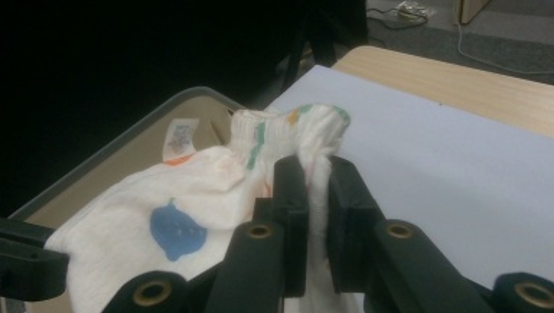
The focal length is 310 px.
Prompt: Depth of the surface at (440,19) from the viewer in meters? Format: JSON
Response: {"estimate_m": 1.61}

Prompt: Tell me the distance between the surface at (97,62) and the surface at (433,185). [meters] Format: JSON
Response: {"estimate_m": 1.01}

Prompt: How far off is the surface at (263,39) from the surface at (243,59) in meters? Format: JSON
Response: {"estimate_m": 0.13}

